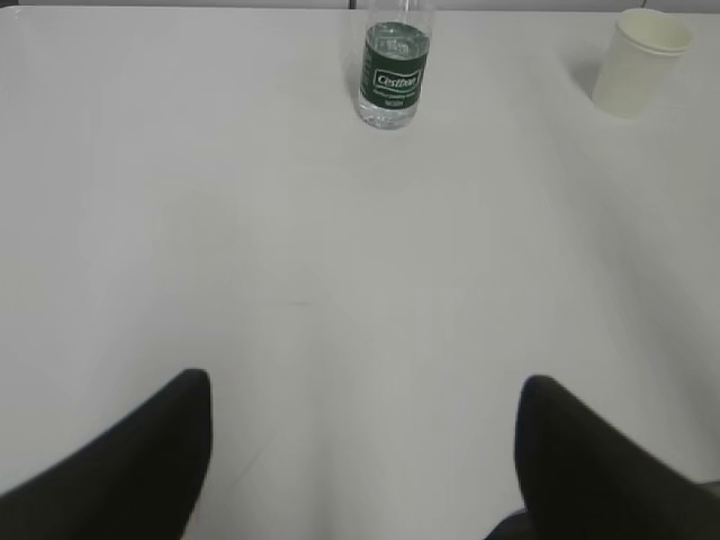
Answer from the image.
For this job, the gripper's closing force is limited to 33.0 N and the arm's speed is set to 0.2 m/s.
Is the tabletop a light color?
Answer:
Yes, the tabletop is white.
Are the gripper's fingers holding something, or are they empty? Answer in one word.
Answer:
Empty
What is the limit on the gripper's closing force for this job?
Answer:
The gripper's closing force is limited to 33.0 N.
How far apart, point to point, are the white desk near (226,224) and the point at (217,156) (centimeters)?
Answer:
8.4 cm
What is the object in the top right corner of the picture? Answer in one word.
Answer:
Cup
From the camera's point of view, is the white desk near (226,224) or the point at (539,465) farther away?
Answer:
the white desk near (226,224)
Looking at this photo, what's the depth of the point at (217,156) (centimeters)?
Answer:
50.5 cm
